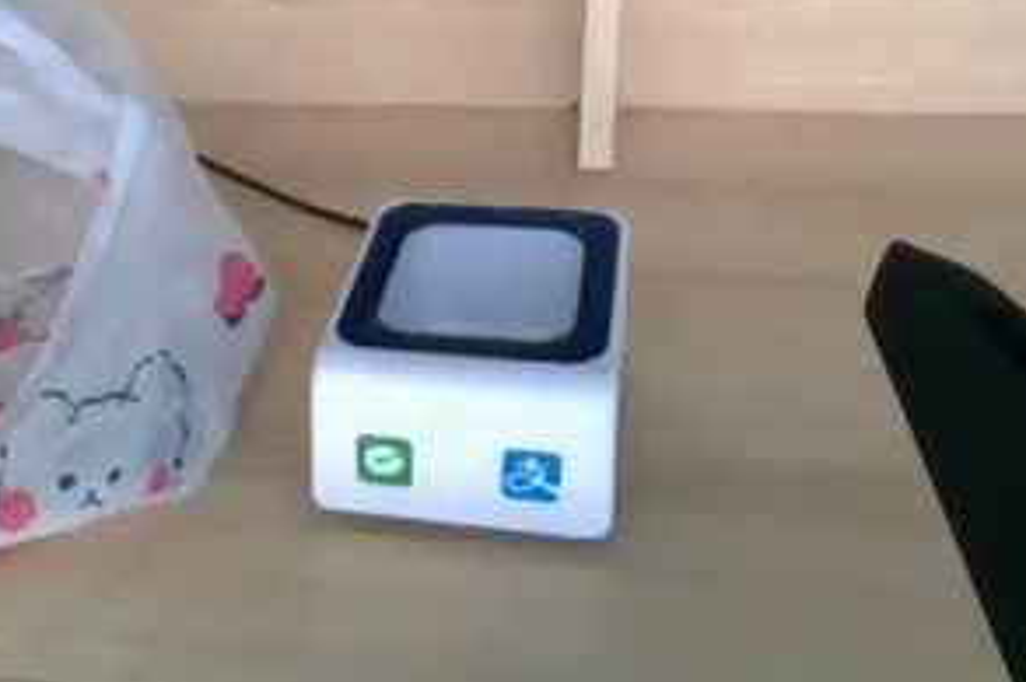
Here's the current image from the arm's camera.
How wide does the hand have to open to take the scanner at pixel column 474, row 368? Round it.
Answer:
roughly 9 cm
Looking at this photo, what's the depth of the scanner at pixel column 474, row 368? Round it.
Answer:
Close to 35 cm.
